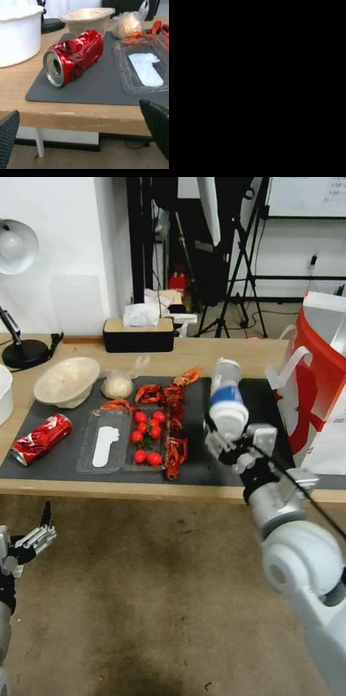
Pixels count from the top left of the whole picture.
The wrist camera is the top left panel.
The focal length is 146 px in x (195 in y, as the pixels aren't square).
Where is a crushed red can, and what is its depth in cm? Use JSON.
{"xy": [74, 56], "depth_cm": 27.5}
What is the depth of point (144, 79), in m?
0.266
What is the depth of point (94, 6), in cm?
71.4
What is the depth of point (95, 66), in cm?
33.2
